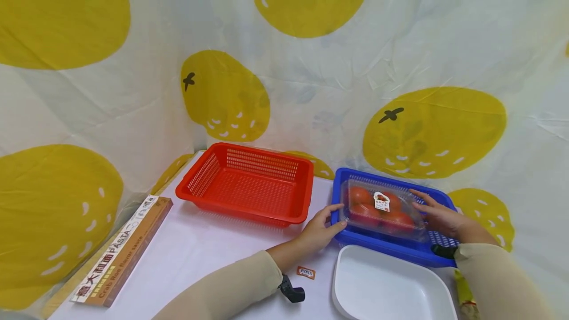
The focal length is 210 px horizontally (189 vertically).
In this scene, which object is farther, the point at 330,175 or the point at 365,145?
the point at 330,175

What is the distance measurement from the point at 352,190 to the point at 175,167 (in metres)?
0.581

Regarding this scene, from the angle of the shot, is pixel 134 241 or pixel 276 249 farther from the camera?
pixel 134 241

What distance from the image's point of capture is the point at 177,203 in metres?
0.631

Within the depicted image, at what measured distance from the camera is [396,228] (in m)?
0.550

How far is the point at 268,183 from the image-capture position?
0.726 m

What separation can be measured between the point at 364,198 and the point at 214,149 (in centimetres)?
50.0

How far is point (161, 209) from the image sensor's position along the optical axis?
57.6cm

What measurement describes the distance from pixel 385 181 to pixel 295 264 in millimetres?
413

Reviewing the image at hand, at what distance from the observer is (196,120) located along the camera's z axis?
0.760m

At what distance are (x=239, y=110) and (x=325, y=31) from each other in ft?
1.115

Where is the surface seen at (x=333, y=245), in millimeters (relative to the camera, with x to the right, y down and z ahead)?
(147, 263, 572)

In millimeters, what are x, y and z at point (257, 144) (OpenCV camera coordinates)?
(-80, -58, 743)

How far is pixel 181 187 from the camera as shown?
0.556 meters

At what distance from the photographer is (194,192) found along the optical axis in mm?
605

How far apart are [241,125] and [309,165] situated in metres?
0.276

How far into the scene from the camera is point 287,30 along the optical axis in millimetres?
479

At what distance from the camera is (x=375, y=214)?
57.5cm

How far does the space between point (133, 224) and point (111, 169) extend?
0.166 meters

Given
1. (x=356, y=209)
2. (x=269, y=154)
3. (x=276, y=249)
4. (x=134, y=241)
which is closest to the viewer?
(x=276, y=249)

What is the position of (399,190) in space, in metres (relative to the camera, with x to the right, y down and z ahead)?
(0.373, 0.108, 0.648)

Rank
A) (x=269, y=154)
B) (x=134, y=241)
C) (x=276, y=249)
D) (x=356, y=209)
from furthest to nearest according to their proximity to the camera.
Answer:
(x=269, y=154)
(x=356, y=209)
(x=134, y=241)
(x=276, y=249)
